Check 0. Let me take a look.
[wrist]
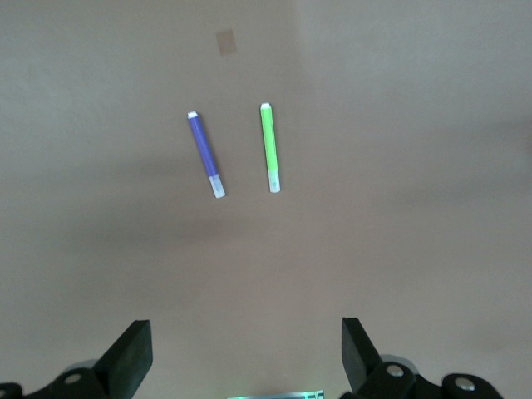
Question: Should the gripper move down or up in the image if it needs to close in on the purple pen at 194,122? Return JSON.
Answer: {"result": "up"}

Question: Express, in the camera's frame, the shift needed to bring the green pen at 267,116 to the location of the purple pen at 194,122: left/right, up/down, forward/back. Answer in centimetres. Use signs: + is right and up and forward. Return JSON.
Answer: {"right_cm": -10.5, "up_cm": -0.8, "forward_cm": 0.3}

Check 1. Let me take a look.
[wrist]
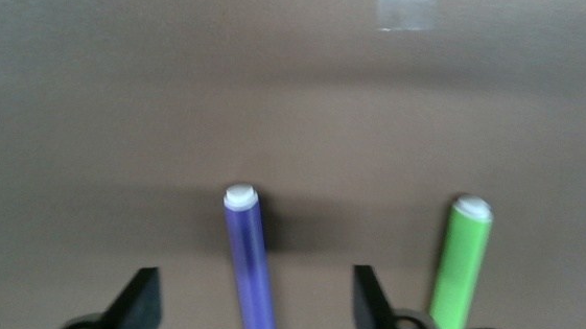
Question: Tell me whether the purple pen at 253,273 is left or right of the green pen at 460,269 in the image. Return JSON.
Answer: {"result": "left"}

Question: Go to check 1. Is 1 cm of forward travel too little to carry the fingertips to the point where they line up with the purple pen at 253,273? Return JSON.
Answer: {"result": true}

